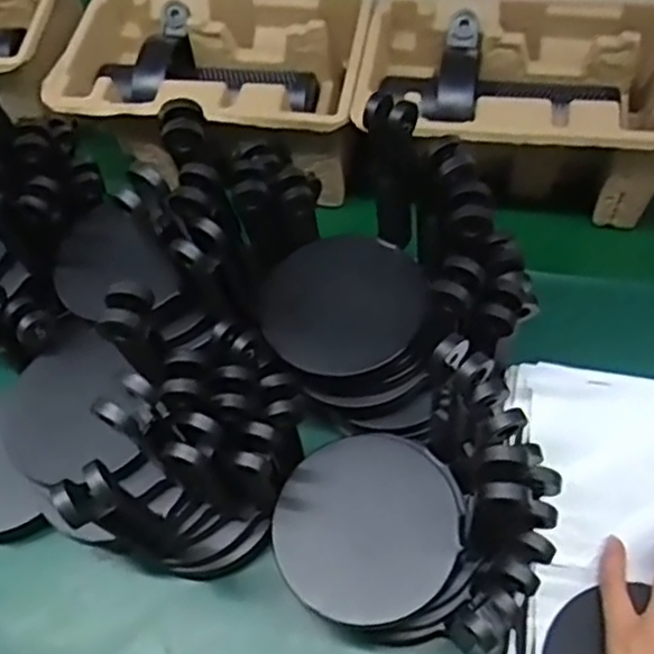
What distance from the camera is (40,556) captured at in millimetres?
485

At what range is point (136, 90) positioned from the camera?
554 millimetres

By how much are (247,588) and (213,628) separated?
0.100ft

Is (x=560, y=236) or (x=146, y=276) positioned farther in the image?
(x=560, y=236)

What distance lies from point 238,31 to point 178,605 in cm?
43.3

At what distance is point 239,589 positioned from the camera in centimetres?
45.3

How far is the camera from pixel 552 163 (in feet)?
1.788

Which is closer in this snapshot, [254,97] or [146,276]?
[146,276]

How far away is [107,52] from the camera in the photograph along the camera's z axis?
0.606 metres

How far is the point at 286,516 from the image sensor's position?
1.341 ft

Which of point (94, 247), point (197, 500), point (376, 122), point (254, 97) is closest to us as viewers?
point (376, 122)

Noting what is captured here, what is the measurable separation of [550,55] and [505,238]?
8.72 inches

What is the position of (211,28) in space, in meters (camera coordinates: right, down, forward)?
(-0.089, -0.230, 0.572)

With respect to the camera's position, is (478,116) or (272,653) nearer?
(272,653)

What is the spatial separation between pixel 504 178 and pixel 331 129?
173 mm

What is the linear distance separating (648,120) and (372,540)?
0.378 metres

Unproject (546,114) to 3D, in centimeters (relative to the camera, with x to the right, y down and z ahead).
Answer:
(14.5, -14.0, 48.8)

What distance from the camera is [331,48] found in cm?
58.4

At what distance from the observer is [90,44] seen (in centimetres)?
58.5

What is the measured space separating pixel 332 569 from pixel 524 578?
0.113 m

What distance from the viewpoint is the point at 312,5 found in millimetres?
578

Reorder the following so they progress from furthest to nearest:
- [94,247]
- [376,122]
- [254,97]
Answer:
[254,97] > [94,247] > [376,122]

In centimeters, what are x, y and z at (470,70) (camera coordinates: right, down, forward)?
(10.2, -18.3, 52.6)
